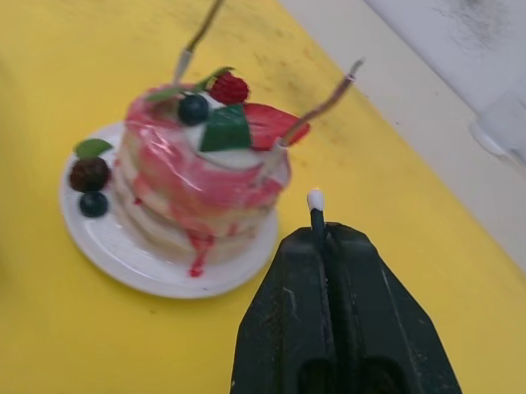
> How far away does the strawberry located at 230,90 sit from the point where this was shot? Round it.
18 centimetres.
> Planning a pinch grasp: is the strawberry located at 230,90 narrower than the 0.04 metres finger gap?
Yes
